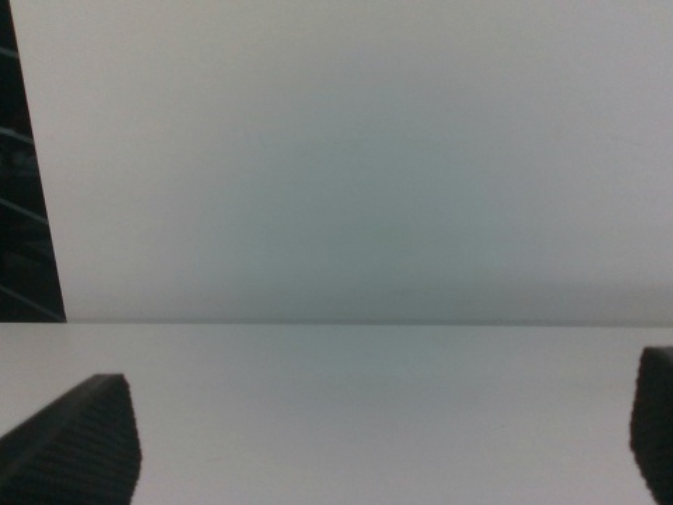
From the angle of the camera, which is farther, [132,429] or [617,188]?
[617,188]

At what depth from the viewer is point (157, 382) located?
1.722 ft

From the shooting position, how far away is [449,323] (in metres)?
0.674

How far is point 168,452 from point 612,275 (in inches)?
18.29

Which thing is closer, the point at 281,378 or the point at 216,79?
the point at 281,378

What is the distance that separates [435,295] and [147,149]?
1.048ft

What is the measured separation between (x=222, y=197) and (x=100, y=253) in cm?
13.8

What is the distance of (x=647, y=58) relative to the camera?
56.7 cm

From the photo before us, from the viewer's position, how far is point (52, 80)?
582mm

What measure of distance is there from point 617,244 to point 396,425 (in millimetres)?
324

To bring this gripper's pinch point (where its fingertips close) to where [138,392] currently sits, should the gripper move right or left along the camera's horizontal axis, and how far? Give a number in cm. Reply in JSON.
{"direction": "left", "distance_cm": 16.5}

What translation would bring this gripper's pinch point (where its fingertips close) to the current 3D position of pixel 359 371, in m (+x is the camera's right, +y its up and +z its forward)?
(0.012, -0.069, 0.419)

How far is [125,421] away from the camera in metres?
0.117

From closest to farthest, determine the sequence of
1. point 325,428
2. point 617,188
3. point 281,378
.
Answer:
point 325,428, point 281,378, point 617,188

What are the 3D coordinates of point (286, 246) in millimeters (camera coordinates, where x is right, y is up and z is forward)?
(-50, 6, 642)

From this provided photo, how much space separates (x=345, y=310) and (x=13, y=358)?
0.310 metres

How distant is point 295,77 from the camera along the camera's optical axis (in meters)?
0.579

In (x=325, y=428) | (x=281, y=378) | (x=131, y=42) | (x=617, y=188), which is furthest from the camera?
(x=617, y=188)

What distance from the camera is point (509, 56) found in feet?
1.867

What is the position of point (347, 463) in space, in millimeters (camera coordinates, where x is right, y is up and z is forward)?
(7, -143, 430)

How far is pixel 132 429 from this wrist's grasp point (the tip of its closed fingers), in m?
0.046

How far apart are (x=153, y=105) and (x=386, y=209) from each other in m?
0.238

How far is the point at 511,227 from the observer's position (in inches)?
24.88

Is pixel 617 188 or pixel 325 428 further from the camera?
pixel 617 188

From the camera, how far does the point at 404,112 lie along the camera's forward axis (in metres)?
0.590

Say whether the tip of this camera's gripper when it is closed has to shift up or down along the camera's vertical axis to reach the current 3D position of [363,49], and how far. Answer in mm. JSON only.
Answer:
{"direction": "up", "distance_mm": 213}

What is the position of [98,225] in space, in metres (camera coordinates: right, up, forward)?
(-0.233, 0.027, 0.635)
